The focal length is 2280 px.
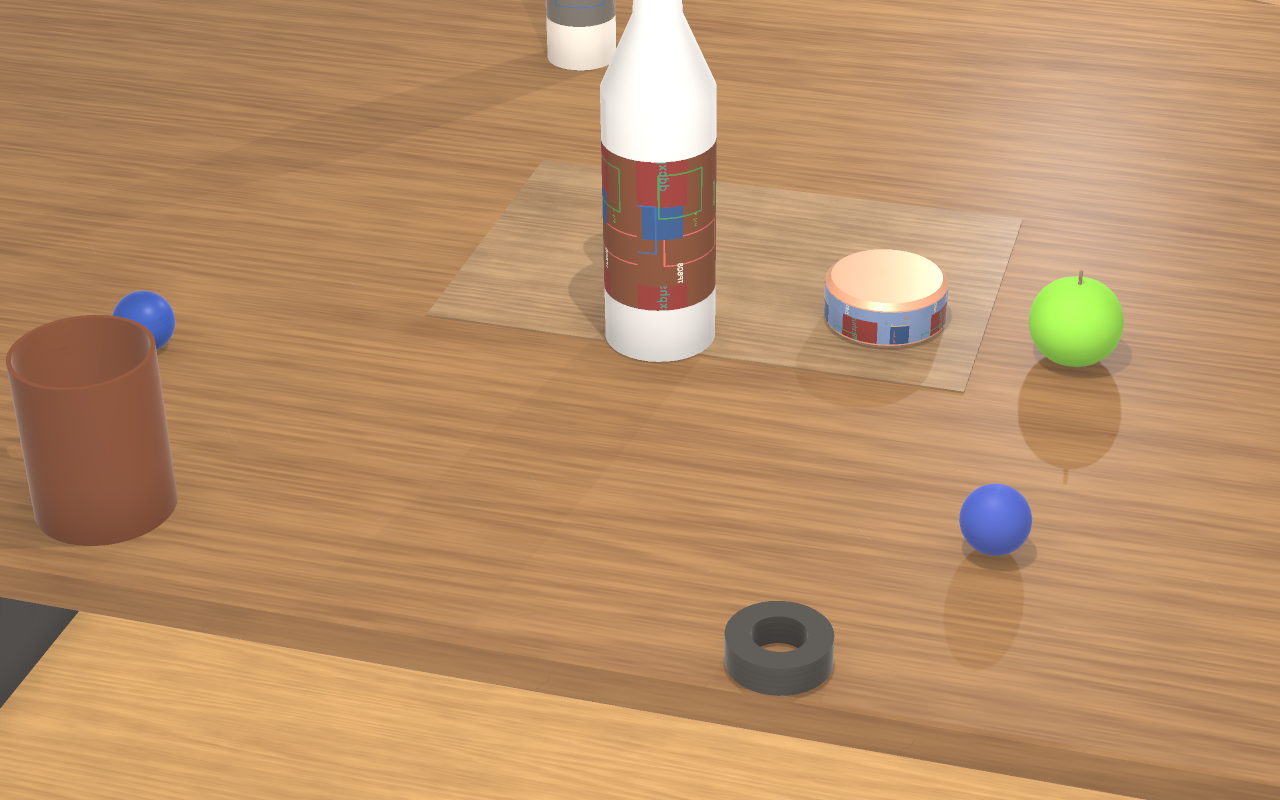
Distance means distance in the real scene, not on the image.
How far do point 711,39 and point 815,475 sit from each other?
69.1 centimetres

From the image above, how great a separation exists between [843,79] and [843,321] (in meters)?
0.440

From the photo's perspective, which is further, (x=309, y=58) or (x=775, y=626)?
(x=309, y=58)

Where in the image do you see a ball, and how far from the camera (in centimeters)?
[995, 519], 133.2 centimeters

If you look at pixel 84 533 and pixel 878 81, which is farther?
pixel 878 81

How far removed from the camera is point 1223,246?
1.682m

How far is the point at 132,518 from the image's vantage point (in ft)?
4.517

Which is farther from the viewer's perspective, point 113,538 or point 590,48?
point 590,48

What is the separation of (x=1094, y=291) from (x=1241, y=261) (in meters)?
0.205

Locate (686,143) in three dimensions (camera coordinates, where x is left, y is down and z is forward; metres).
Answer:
(-0.030, -0.165, 1.467)

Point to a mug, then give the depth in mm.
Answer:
[93, 430], 1336 mm

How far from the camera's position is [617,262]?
152.3 centimetres

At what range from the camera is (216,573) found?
4.439ft

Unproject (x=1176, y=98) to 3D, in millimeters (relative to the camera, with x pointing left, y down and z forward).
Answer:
(-447, -251, 1901)

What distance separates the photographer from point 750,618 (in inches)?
50.35

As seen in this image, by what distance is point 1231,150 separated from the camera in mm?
1817

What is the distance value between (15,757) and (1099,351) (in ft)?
4.521

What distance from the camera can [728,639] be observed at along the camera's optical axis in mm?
1263

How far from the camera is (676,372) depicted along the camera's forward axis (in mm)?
1540
